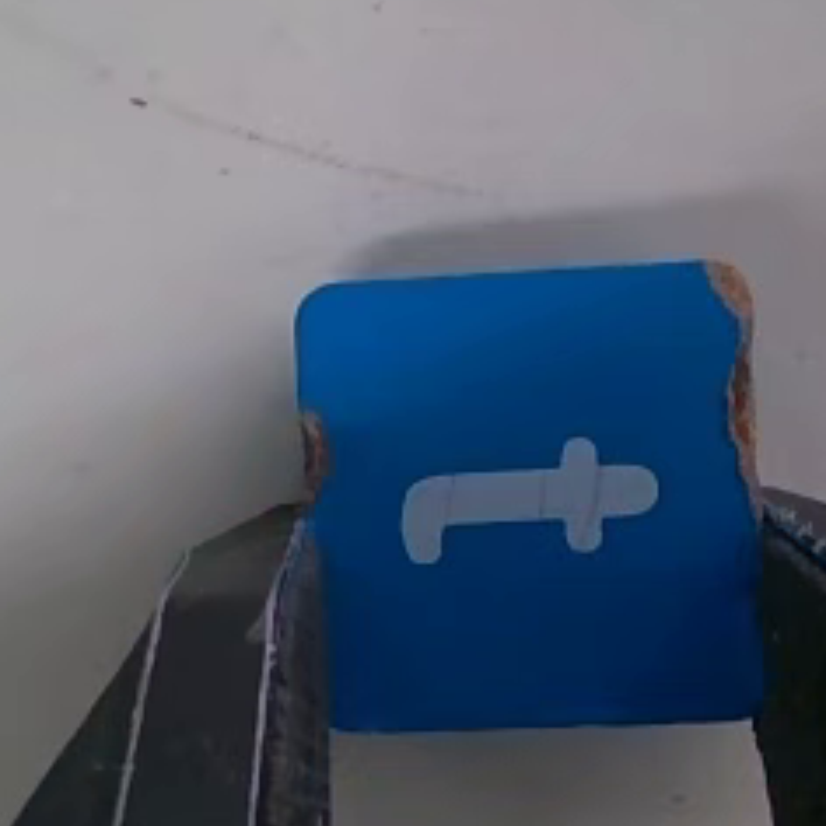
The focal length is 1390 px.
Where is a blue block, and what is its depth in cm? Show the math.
Position in the image: (533, 516)
Edges: (519, 273), (539, 724)
Apparent size = √((539 - 519)² + (724 - 273)²) = 451 px
True size ≈ 3.0 cm
Distance from the camera = focal length × true size / apparent size = 1390 × 3.0 / 451 = 9.2 cm
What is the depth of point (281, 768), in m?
0.068
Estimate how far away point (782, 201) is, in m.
0.101
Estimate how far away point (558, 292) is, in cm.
9.3
